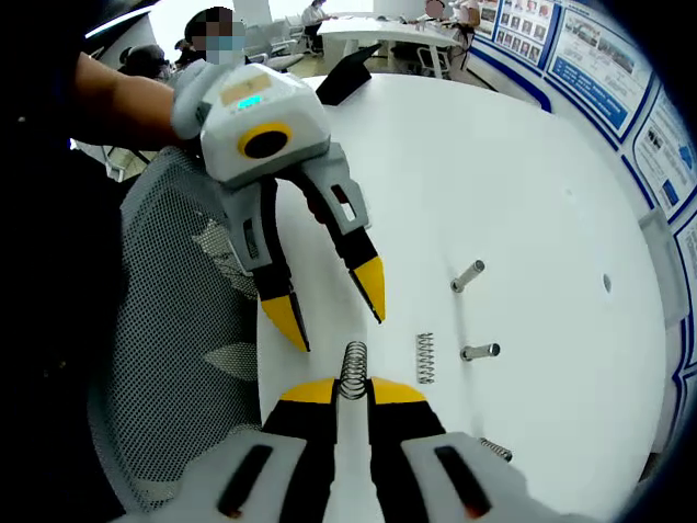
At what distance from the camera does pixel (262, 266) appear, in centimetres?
14.7 centimetres

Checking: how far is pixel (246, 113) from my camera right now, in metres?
0.080 metres

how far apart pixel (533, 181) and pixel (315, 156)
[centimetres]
42.3 centimetres

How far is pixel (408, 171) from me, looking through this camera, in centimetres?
31.8 centimetres

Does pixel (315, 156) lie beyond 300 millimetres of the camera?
no

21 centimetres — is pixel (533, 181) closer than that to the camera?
no

